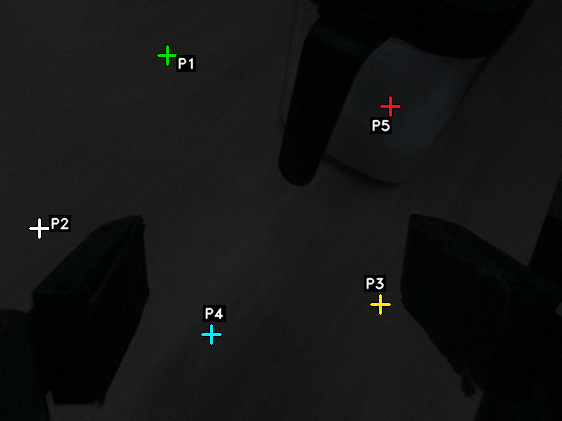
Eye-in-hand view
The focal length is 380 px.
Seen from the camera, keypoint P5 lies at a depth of 15 centimeters.
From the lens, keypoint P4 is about 13 centimeters away.
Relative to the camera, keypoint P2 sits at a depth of 14 centimeters.
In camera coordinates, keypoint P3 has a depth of 15 centimeters.
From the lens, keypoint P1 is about 22 centimeters away.
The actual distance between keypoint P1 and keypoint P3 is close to 18 centimeters.
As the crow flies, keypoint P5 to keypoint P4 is 11 centimeters.
